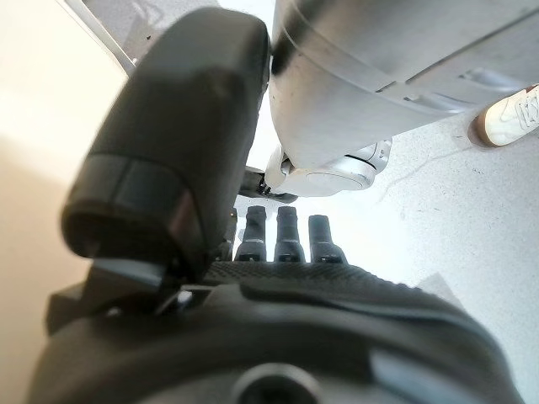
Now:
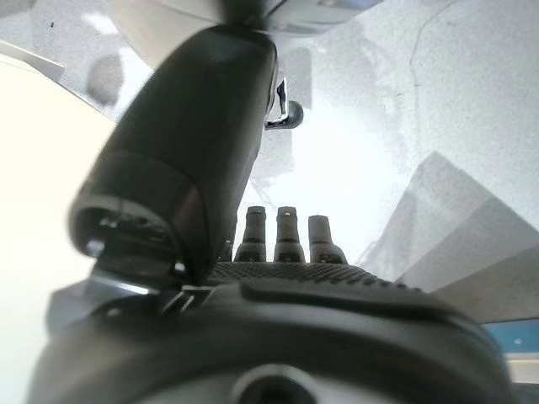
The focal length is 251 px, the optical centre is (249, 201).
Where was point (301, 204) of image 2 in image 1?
hidden
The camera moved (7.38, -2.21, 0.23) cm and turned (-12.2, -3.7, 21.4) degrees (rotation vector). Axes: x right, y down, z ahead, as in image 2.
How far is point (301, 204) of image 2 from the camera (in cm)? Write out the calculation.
Same point in image 1: hidden, so can't triangulate
Depth by eye ~ 62.6 cm
